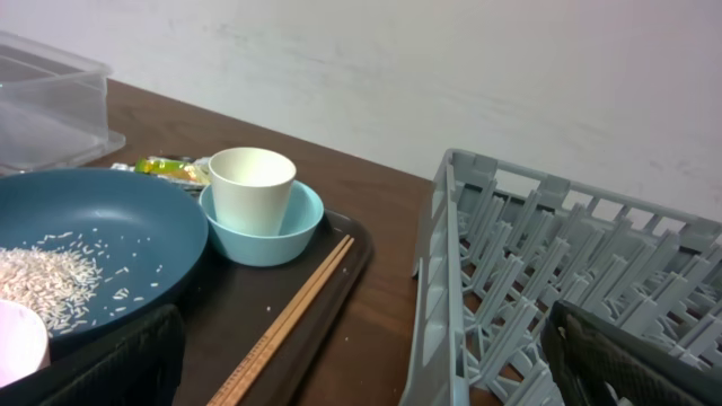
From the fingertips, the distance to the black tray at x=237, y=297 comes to 24.2 cm.
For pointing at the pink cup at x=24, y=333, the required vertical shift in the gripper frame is down.
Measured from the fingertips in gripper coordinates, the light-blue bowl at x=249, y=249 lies 9.9 cm to the left, 10.6 cm down and 21.0 cm forward.
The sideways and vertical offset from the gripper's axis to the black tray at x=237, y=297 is 10.3 cm to the left and 13.1 cm down.
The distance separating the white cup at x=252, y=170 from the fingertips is 28.1 cm.
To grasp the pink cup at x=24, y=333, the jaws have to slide left.
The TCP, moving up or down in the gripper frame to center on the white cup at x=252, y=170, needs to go 4.7 cm down.
